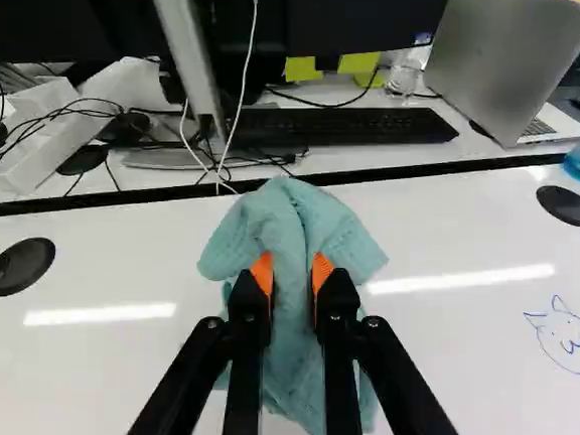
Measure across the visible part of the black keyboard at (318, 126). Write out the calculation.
True size ≈ 41.7 cm
Endpoints: (236, 128), (447, 123)
Size in pixels = √((447 - 236)² + (128 - 123)²) = 211 px
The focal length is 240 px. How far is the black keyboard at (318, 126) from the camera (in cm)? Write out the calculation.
Distance = focal length · true size / size in pixels = 240 · 41.7 / 211 = 47.4 cm
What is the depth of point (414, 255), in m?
0.330
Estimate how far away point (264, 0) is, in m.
0.337
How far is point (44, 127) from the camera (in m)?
0.412
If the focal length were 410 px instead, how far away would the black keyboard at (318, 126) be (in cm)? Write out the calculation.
Distance = focal length · true size / size in pixels = 410 · 41.7 / 211 = 81.0 cm
